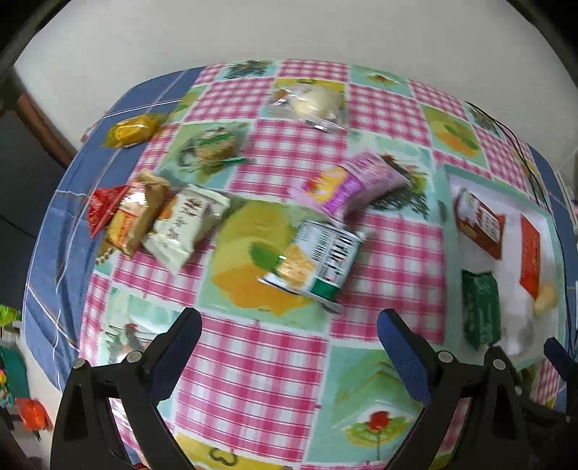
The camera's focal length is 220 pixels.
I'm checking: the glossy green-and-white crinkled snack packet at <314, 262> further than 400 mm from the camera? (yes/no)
No.
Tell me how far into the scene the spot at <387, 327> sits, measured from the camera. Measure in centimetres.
The spot at <387, 327> sits about 9.6 cm away.
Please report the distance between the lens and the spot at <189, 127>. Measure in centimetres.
Roughly 27.3 cm.
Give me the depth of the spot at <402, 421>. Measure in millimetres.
The camera is 137 mm from the spot at <402, 421>.
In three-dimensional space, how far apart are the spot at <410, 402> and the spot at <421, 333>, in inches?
It's about 2.7 in.
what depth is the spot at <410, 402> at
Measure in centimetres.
Depth: 14.5 cm.
